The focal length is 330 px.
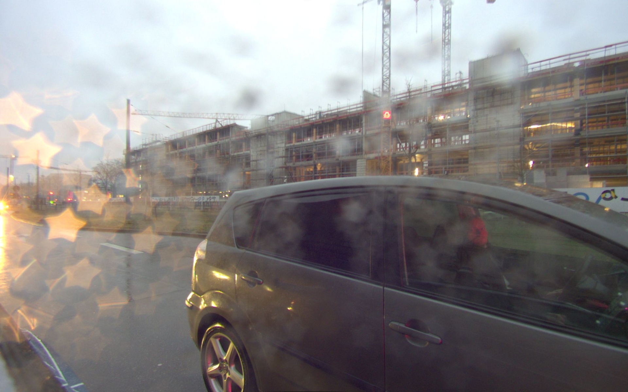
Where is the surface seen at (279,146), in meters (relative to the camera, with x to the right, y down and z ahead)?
(-5.98, -9.68, 66.80)

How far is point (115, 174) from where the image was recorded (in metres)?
31.2

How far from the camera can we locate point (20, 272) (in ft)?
21.7

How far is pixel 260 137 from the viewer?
69.1m

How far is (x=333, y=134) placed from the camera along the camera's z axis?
6345 cm

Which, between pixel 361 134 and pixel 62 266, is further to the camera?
pixel 361 134

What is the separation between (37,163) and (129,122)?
131 ft

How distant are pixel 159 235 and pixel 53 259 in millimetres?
5089

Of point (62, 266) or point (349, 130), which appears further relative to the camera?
point (349, 130)

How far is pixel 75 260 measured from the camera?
8057mm

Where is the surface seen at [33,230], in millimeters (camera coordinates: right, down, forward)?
(-13924, 1750, 16478)

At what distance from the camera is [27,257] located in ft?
28.2

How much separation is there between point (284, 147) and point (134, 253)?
58144 millimetres

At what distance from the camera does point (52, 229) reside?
16.9m

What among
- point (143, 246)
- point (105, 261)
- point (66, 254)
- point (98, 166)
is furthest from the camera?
point (98, 166)

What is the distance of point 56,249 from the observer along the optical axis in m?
9.69

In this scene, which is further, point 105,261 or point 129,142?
point 129,142

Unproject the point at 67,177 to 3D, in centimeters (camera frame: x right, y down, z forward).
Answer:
(-2706, -186, 3653)

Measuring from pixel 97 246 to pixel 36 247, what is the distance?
2162mm

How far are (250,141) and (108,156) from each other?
46255mm

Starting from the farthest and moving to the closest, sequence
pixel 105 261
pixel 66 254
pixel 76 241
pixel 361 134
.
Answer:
pixel 361 134, pixel 76 241, pixel 66 254, pixel 105 261

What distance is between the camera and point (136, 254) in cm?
884

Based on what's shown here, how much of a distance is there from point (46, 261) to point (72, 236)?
20.9 feet
